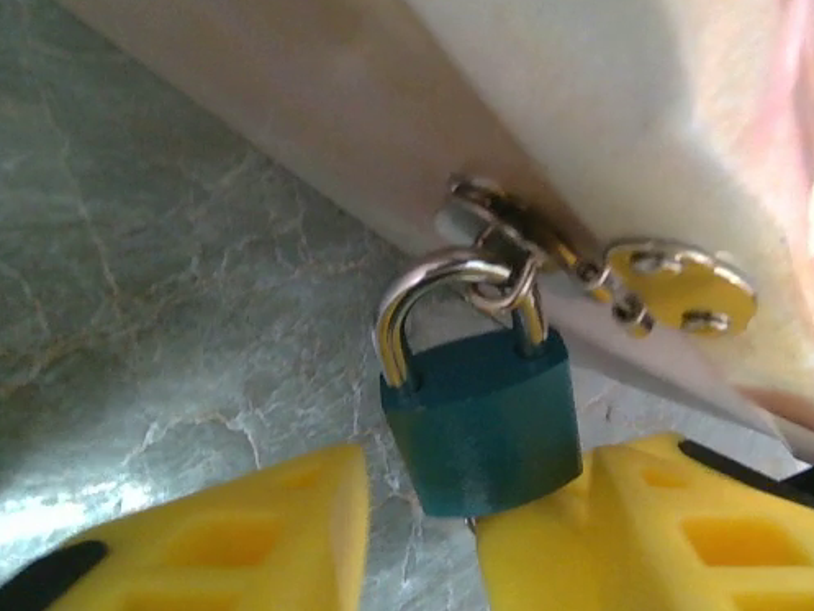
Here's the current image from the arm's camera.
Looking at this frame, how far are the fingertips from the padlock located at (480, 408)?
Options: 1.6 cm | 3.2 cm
1.6 cm
